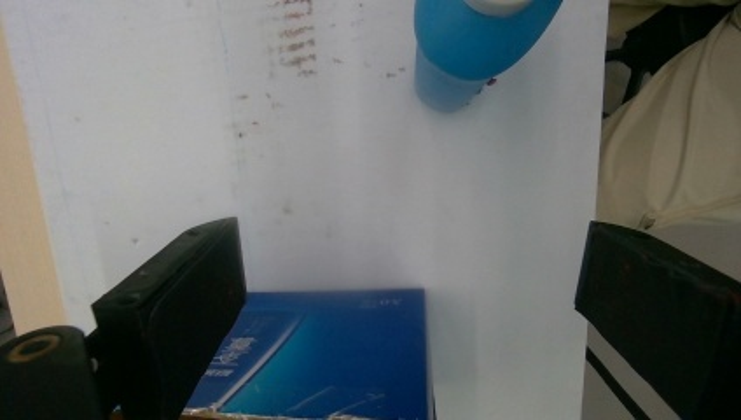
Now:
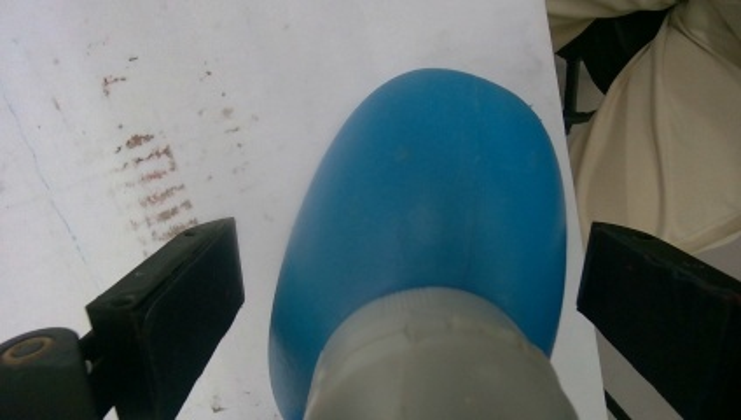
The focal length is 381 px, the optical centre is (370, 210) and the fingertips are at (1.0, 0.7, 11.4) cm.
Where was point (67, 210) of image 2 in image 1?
[227, 29]
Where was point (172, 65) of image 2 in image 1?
out of view
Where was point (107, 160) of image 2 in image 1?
out of view
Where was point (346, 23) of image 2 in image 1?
out of view
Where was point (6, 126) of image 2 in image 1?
out of view
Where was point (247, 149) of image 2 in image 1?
[365, 9]
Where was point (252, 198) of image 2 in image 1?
[358, 47]
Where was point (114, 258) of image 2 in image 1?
[248, 72]
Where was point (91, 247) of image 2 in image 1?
[235, 61]
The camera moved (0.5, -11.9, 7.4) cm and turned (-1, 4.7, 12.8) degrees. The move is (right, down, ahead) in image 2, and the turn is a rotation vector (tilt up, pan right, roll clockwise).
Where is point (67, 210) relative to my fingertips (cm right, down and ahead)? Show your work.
Match in image 1: (227, 29)
Lens distortion: small
With the camera's turn undone = (227, 29) rotated by (1, -4.7, -12.8) degrees = (149, 55)
Shift in y = 55 - 210 = -155 px
Pixels from centre = 55 - 210 = -155 px
Depth = (focal length * move down - pixels from centre * move ahead) / shift = (381 * (-11.9) - (-155) * 7.4) / (-155) = (-4533.9 - (-1147)) / (-155) = -3386.9 / (-155) = 21.9 cm
Right of the camera ≈ -17.7 cm
Down from the camera ≈ 0.0 cm
From the fingertips = (right, down, depth) - fingertips = (-17.7, 0.0, 21.9) - (1.0, 0.7, 11.4) = (-18.7, -0.7, 10.5) cm
If I closed now, would that point be between the fingertips? no
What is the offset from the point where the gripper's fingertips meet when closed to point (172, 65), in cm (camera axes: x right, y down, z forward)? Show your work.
Match in image 1: out of view, so can't triangulate
Depth by eye ≈ 20.6 cm
Right of the camera ≈ -10.9 cm
Down from the camera ≈ -7.9 cm
From the fingertips = (right, down, depth) - fingertips = (-10.9, -7.9, 20.6) - (1.0, 0.7, 11.4) = (-11.9, -8.6, 9.2) cm
If I closed now, would that point be between the fingertips? no
